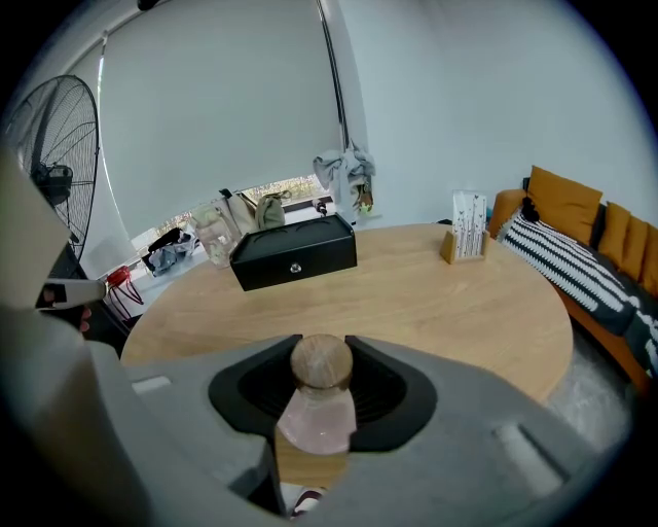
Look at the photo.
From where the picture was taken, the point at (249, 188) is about 91 centimetres away.
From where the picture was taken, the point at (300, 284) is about 30 centimetres away.
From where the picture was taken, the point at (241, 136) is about 73 centimetres away.
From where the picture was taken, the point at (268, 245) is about 31 centimetres away.
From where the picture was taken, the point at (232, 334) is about 21 centimetres away.
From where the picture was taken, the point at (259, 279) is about 29 centimetres away.
